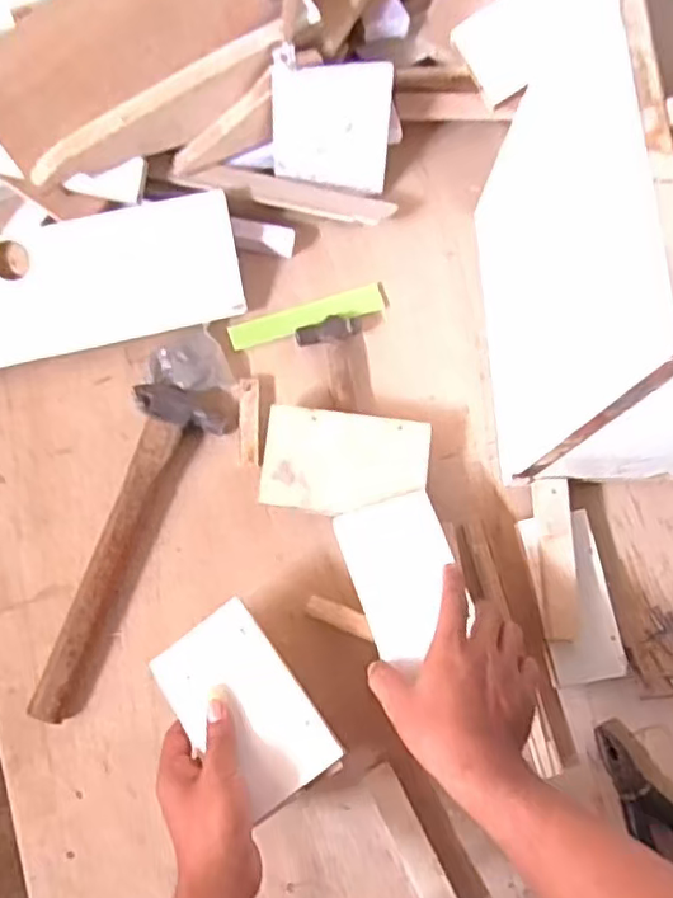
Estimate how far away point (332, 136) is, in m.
0.704
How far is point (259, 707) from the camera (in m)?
0.564
